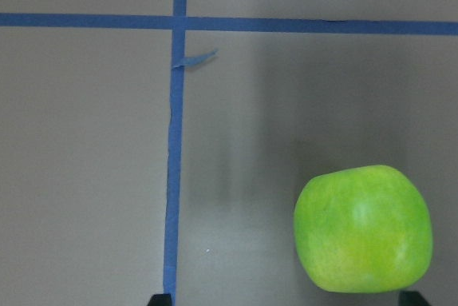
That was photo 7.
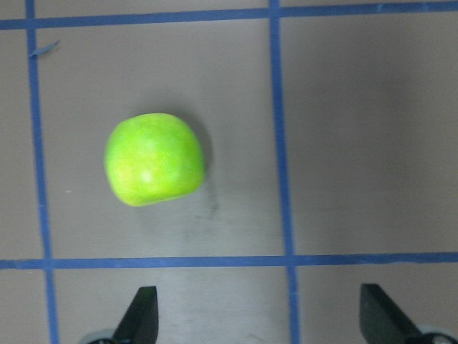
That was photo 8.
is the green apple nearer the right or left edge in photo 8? left
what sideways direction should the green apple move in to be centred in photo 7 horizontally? left
